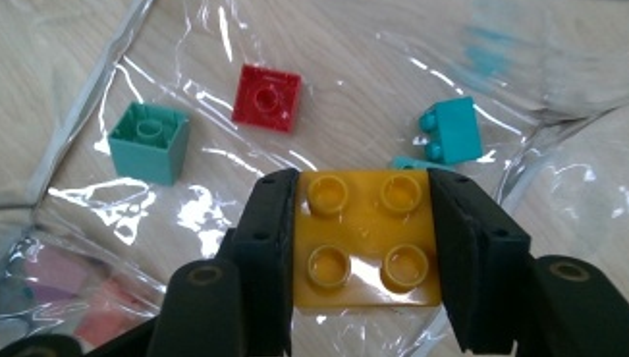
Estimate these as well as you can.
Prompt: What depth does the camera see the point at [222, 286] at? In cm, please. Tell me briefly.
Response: In this image, the depth of the point at [222, 286] is roughly 6.8 cm.

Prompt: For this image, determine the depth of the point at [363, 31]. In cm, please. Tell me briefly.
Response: From the viewpoint of this photo, the point at [363, 31] is 23.7 cm away.

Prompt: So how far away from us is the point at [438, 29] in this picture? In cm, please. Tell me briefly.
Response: The estimated depth of the point at [438, 29] from the camera is 23.5 cm.

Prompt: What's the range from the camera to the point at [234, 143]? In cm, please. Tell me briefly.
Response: The estimated depth of the point at [234, 143] from the camera is 24.2 cm.

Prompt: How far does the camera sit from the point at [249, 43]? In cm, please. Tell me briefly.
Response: The point at [249, 43] appears at a camera distance of 23.9 cm.

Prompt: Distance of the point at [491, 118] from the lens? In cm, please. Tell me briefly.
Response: The point at [491, 118] has a depth from the camera of 23.6 cm.

